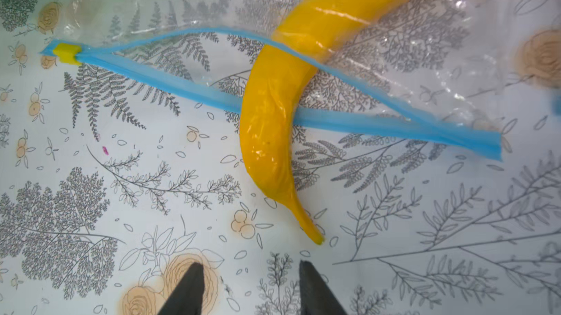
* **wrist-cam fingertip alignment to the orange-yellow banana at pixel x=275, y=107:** Right: 1.6 centimetres; up: 4.5 centimetres
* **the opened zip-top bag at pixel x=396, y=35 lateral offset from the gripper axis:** Right: 9.0 centimetres
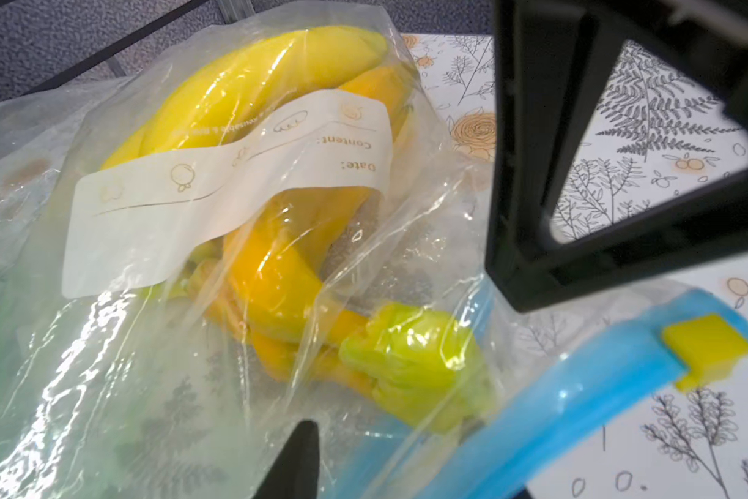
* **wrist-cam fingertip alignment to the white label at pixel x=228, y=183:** Left: 6.0 centimetres; up: 2.3 centimetres
